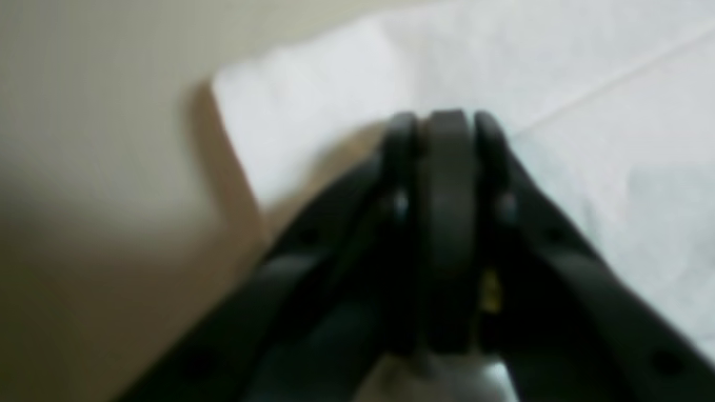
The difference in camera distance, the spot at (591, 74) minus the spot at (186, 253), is -0.9 inches.
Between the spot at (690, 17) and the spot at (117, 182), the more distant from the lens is the spot at (117, 182).
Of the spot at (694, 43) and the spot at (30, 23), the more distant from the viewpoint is the spot at (30, 23).
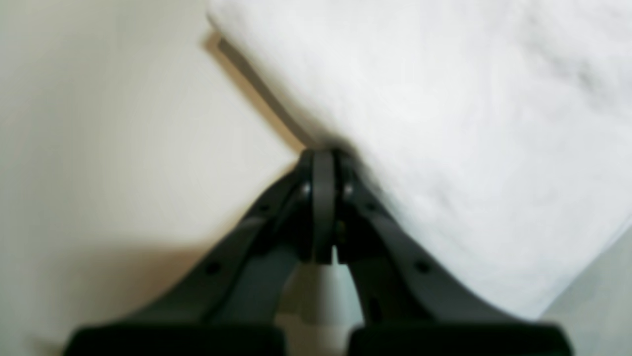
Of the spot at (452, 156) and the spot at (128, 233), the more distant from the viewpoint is the spot at (128, 233).
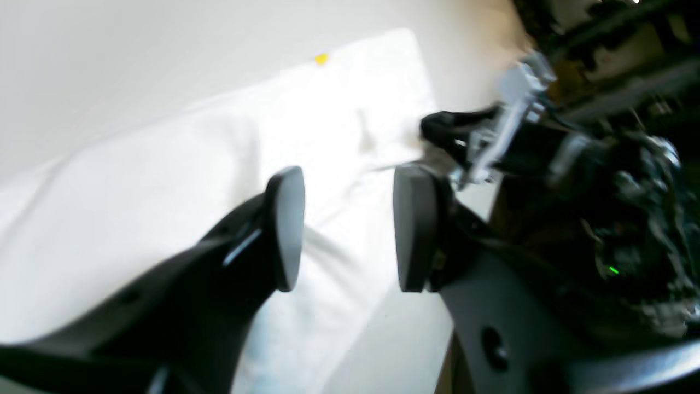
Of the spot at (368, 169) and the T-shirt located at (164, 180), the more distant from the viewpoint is the spot at (368, 169).
